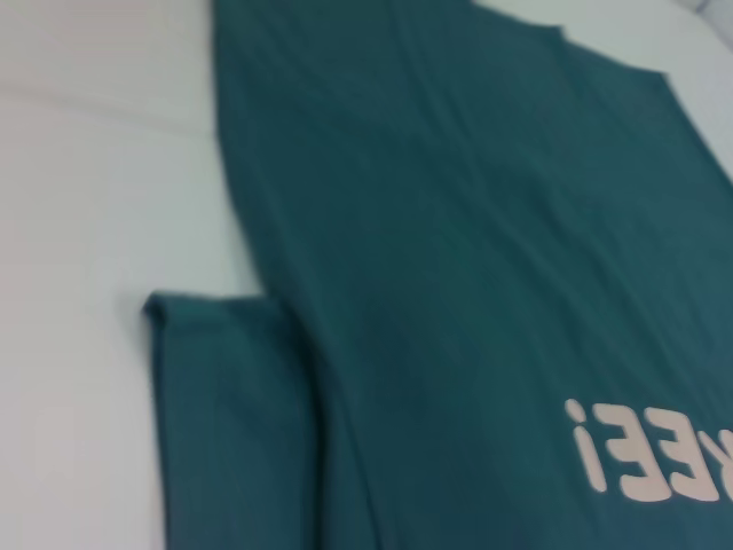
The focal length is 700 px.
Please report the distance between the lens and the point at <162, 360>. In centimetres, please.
27.6 cm, roughly.
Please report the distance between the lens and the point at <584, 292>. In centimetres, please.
45.4 cm, roughly.
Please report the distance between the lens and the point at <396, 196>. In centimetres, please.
42.8 cm, roughly.
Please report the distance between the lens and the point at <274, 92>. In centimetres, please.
44.1 cm, roughly.
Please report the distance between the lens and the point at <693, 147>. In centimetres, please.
71.2 cm, roughly.
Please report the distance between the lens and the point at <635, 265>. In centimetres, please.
50.6 cm, roughly.
